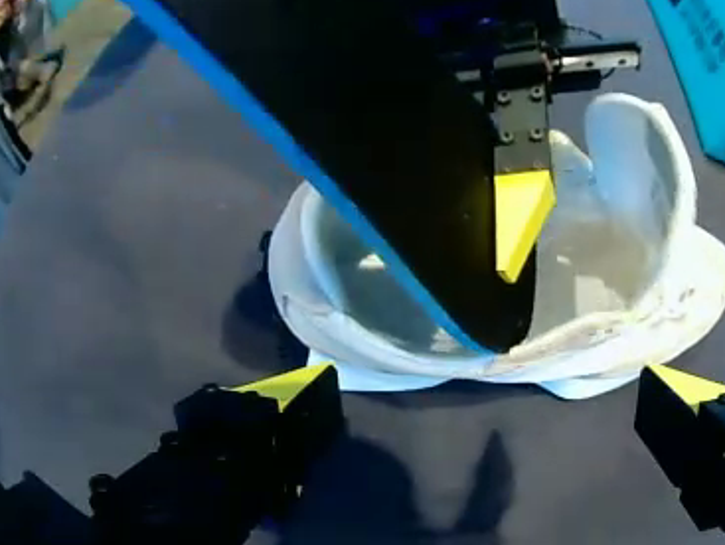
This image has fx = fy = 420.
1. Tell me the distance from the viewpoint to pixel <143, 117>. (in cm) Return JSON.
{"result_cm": 30.3}
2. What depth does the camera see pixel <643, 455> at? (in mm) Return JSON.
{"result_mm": 206}
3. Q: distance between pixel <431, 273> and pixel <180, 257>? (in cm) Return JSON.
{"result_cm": 20.8}
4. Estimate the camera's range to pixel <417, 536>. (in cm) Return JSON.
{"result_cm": 20.0}
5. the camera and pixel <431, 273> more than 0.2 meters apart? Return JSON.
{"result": false}
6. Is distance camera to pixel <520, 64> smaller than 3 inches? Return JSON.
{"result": false}
